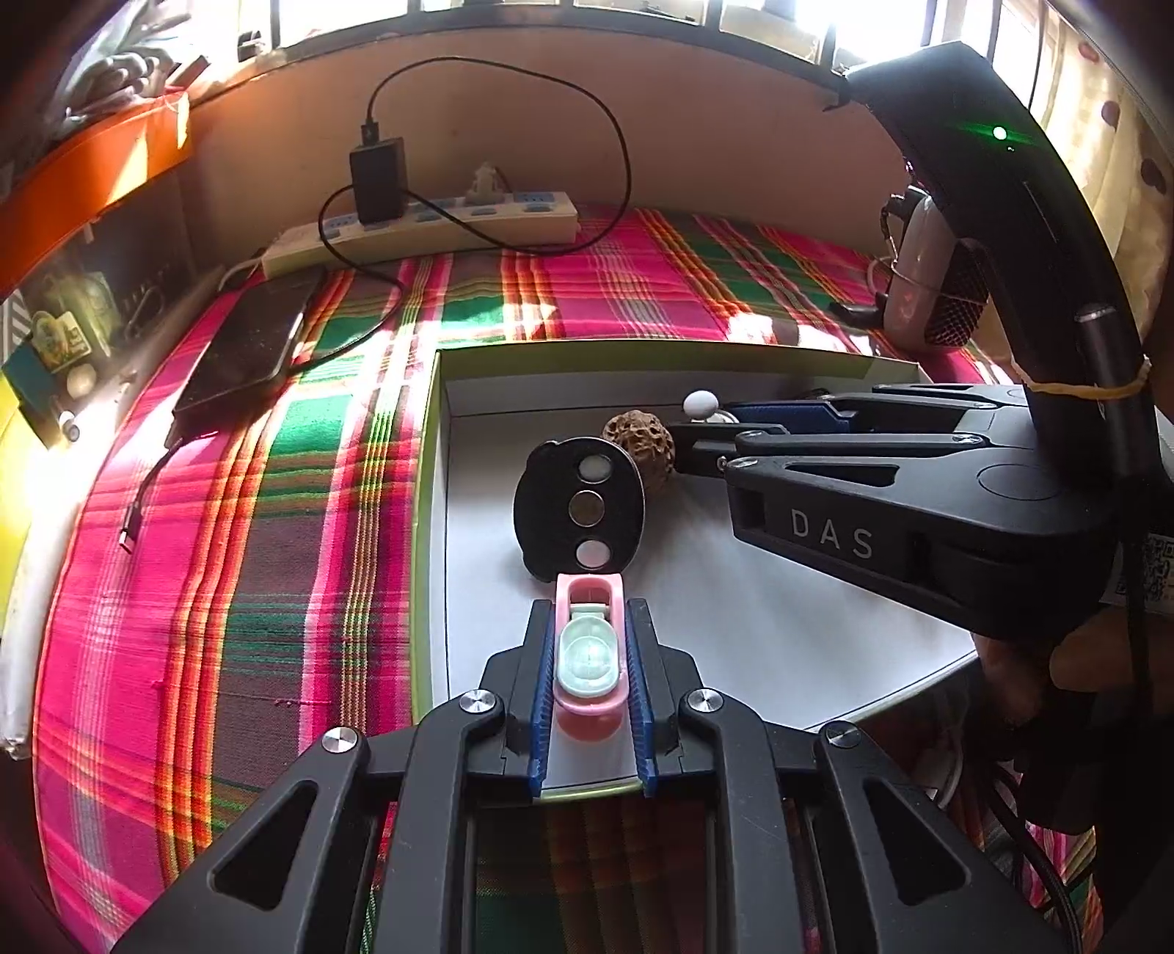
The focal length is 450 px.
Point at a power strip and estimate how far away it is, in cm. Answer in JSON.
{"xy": [523, 216], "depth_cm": 28.3}
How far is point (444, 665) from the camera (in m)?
0.118
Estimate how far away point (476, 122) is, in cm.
29.8
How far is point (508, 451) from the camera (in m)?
0.172
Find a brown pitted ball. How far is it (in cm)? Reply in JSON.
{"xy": [637, 432], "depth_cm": 14.7}
